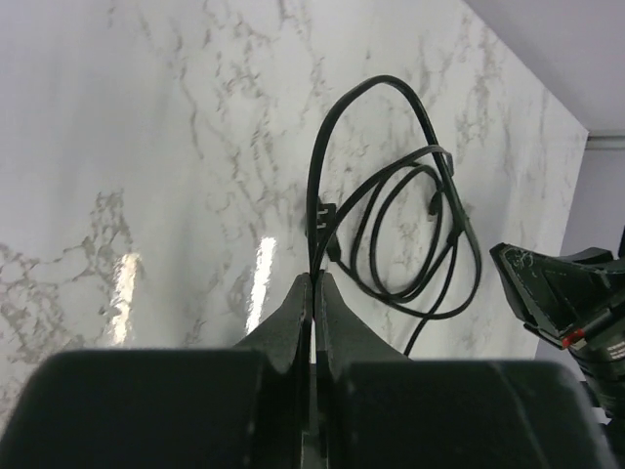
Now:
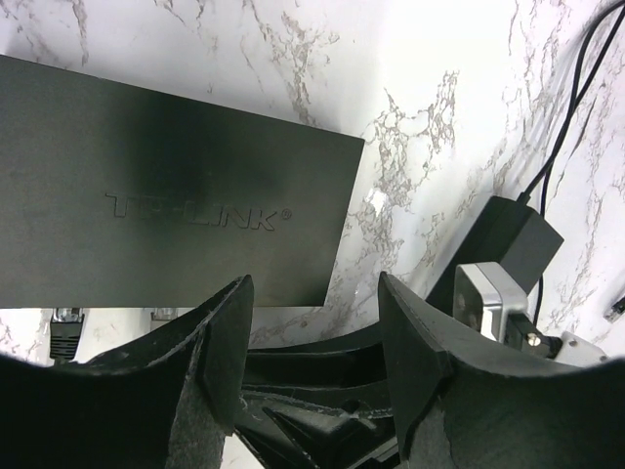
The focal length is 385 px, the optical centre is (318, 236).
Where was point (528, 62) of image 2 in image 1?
[234, 161]
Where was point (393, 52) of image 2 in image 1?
out of view
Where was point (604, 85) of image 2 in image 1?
[348, 168]
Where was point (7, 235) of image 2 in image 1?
out of view
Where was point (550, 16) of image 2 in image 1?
[249, 108]
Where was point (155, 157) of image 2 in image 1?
out of view
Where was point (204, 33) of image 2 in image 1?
out of view
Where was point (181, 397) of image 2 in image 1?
on the gripper
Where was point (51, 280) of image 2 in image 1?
out of view
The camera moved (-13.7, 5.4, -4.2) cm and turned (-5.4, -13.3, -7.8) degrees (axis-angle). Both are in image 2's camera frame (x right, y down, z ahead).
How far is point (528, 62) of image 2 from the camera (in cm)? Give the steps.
In image 1: (234, 161)
Lens distortion: small
With the camera's turn undone = (234, 161) rotated by (5.4, 13.3, 7.8) degrees = (337, 120)
Shift in x = 337 − 528 = -191 px
Pixels from centre = 337 − 318 = 19 px
Depth = (focal length × move right − pixels from centre × move ahead) ÷ shift = (385 × (-13.7) − 19 × (-4.2)) ÷ (-191) = (-5274.5 − (-79.8)) ÷ (-191) = -5194.7 ÷ (-191) = 27.2 cm
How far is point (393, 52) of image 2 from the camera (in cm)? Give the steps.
In image 1: out of view, so can't triangulate
Depth ≈ 22.0 cm
